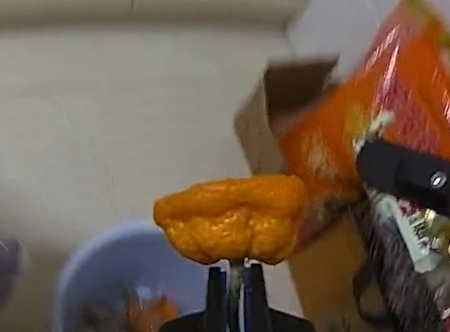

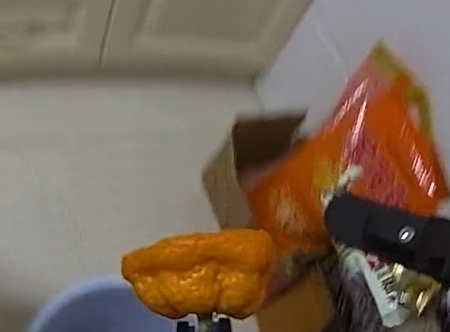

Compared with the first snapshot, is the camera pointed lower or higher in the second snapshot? Higher
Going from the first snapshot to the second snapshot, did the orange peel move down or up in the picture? Down
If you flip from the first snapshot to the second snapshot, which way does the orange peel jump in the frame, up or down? Down
